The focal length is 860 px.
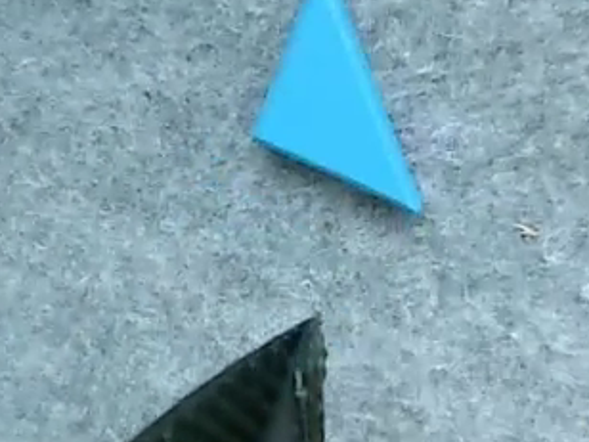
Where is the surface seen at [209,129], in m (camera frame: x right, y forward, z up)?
(-0.017, 0.171, 0.018)

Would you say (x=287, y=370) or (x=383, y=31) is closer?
(x=287, y=370)

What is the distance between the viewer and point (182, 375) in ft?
0.612

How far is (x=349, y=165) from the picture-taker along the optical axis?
0.159 meters

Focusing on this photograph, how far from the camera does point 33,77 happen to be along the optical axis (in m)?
0.175

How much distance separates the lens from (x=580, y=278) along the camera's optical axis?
163 millimetres

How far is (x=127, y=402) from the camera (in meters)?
0.191

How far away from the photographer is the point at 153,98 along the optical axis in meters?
0.171

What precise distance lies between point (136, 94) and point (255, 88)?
0.078 ft

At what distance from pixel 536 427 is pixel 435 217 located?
0.160 ft

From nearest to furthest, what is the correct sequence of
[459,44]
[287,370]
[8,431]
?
[287,370], [459,44], [8,431]

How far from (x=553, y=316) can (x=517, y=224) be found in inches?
0.79

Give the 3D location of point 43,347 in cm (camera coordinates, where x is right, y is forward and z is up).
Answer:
(-5.4, 19.1, -2.7)

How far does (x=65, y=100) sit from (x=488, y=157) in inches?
3.29

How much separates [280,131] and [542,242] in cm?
5.4

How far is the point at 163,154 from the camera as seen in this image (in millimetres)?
174

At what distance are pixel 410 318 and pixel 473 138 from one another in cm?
3.9

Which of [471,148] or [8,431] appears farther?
[8,431]

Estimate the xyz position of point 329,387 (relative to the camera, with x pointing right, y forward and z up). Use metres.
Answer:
(0.007, 0.180, -0.035)

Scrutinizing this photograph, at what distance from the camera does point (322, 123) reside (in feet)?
0.519

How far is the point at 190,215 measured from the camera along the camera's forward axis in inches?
6.95

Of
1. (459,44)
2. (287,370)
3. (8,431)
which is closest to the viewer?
(287,370)

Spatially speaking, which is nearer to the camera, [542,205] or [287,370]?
[287,370]
